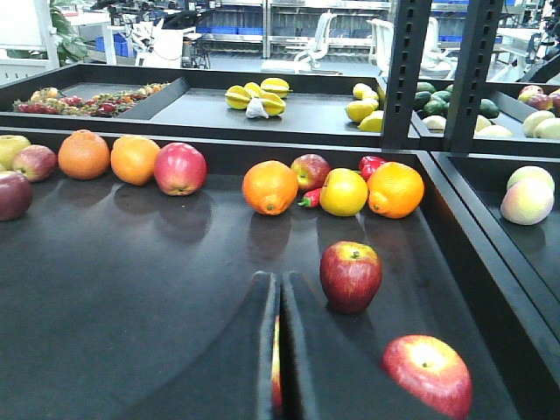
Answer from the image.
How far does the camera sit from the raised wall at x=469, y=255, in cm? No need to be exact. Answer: That's 56 centimetres.
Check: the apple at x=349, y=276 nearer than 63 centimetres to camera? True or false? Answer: true
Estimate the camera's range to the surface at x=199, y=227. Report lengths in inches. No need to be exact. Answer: 28 inches from the camera.
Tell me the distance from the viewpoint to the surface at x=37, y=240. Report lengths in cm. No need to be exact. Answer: It's 65 centimetres away.
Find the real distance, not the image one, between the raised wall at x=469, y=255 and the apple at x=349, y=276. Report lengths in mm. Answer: It's about 179 millimetres.
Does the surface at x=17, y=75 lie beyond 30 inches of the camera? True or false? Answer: true
